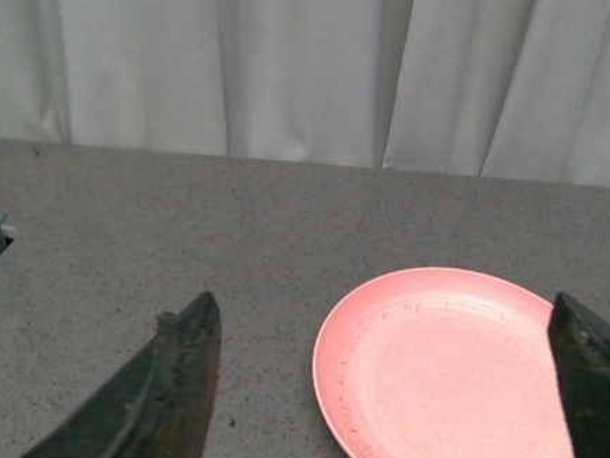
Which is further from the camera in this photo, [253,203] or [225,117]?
[225,117]

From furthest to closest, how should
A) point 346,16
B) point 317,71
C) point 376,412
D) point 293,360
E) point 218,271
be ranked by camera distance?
point 317,71, point 346,16, point 218,271, point 293,360, point 376,412

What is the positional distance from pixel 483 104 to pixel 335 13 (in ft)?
0.682

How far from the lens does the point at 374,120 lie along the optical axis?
676mm

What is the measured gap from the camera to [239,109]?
0.697 metres

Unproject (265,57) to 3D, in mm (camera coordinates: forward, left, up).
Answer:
(651, 46, 201)

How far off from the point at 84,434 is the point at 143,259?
19.91 inches

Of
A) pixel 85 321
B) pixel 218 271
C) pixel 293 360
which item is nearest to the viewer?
pixel 293 360

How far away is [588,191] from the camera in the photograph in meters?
0.686

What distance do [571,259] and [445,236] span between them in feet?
0.434

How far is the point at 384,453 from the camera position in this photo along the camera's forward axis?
1.247 ft

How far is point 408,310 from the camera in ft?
1.598

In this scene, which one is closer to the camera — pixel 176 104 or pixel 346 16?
pixel 346 16

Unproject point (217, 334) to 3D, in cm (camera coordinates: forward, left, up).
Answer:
(9.8, 1.5, -1.8)

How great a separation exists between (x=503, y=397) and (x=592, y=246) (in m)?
0.264

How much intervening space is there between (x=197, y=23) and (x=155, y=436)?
0.625m

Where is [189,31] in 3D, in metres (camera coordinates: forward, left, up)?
(0.639, 0.133, 0.228)

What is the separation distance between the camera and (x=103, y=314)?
493 mm

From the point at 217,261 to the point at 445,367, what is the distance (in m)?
0.241

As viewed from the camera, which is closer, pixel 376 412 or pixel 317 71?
pixel 376 412

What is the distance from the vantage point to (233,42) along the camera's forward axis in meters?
0.649

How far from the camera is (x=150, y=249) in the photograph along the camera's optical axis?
568 millimetres

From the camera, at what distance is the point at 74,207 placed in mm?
626
